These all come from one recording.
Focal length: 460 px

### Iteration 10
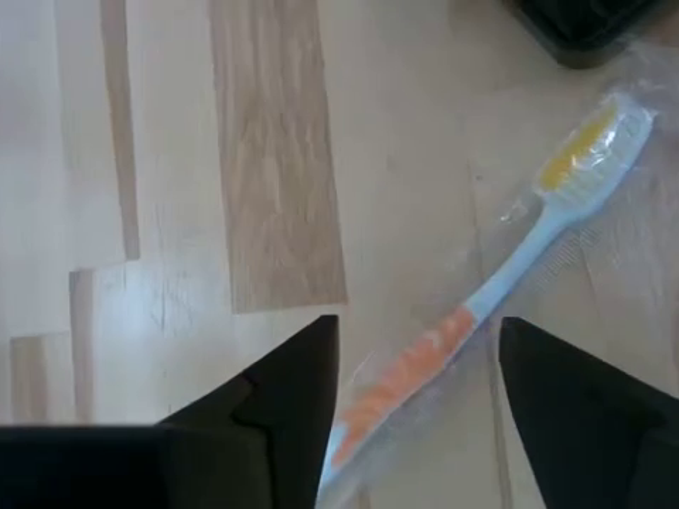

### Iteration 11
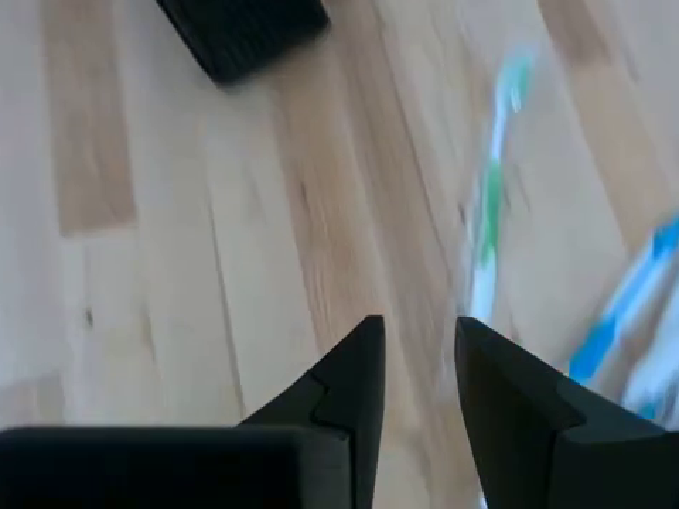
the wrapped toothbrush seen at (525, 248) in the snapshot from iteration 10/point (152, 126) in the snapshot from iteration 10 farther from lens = point (152, 126) in the snapshot from iteration 10
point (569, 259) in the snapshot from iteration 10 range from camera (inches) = 5
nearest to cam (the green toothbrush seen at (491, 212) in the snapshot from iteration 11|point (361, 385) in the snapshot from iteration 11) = point (361, 385) in the snapshot from iteration 11
